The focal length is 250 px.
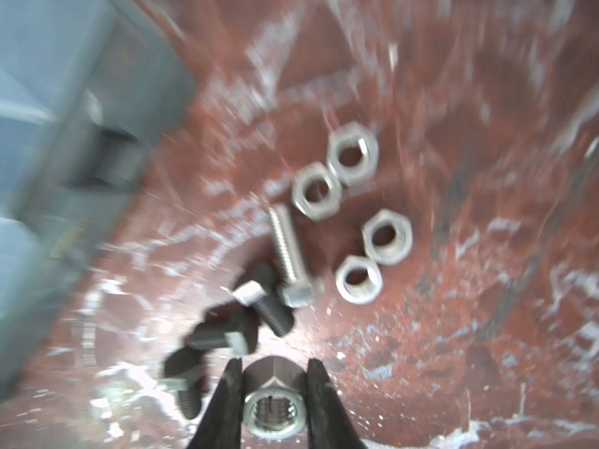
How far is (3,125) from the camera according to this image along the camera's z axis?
113 millimetres

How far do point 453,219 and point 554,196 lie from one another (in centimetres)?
4.7

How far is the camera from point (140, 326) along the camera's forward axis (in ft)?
0.54

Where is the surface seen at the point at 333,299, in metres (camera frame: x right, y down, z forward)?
(0.019, 0.042, 0.155)

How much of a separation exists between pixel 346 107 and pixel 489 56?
0.07 meters

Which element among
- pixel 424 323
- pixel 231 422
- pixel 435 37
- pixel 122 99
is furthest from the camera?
pixel 424 323

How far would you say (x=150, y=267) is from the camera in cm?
15.6

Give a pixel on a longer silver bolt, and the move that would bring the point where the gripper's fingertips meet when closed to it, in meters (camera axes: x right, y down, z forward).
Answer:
(288, 253), offset (0.005, -0.037, 0.042)

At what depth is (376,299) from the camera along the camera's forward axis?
154 millimetres

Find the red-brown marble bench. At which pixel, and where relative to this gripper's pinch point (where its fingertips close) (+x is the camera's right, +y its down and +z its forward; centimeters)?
(466, 311), offset (10.5, -0.5, 6.0)

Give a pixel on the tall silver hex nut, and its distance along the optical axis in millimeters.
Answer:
(273, 412), 69 millimeters

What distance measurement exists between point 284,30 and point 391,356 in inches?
7.15

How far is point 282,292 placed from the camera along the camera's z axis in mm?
134

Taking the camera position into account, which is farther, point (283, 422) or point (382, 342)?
point (382, 342)

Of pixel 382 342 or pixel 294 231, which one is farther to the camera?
pixel 382 342

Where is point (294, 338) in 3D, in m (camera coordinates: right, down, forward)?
(-0.004, 0.068, 0.160)

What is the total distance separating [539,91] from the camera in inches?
5.27

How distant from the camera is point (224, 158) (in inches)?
5.61

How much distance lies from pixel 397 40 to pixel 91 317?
246 millimetres

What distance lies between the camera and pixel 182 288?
0.517 feet
